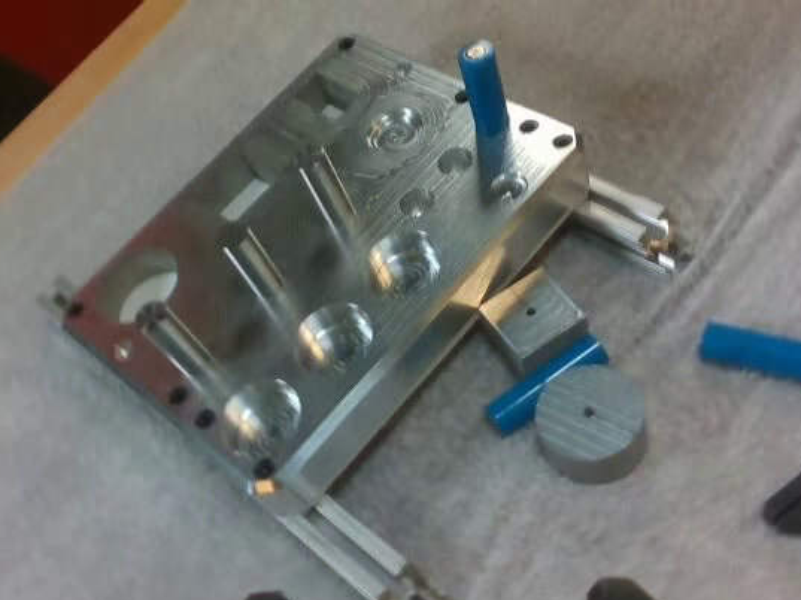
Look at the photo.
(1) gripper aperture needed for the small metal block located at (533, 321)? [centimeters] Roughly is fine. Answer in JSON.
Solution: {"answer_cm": 4}
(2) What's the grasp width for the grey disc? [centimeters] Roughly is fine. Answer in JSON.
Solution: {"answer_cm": 5}
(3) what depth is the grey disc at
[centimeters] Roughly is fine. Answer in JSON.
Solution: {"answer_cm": 42}
